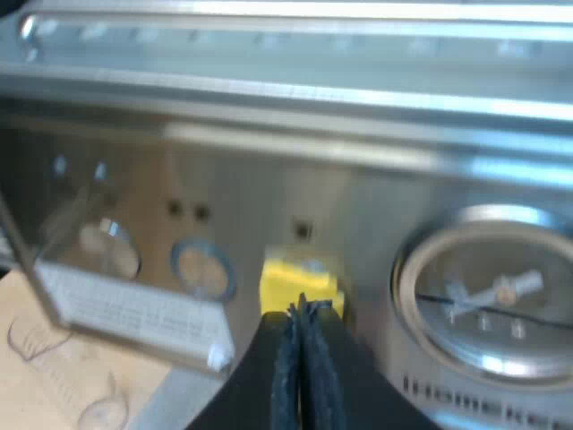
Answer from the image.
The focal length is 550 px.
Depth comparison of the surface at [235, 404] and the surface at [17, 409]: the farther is the surface at [17, 409].
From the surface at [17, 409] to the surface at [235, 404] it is 0.473m.
